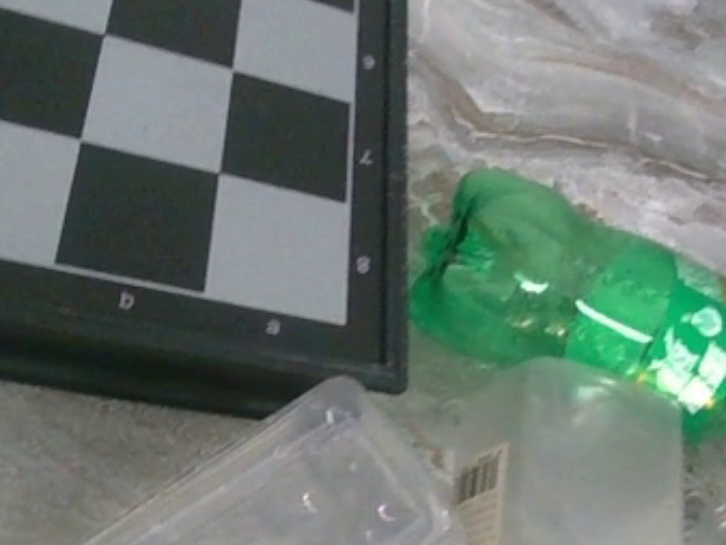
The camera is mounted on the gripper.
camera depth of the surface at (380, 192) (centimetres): 27
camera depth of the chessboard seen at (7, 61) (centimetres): 24
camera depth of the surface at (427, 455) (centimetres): 28
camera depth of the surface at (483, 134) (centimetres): 35
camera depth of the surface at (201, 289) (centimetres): 23
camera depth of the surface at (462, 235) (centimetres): 27
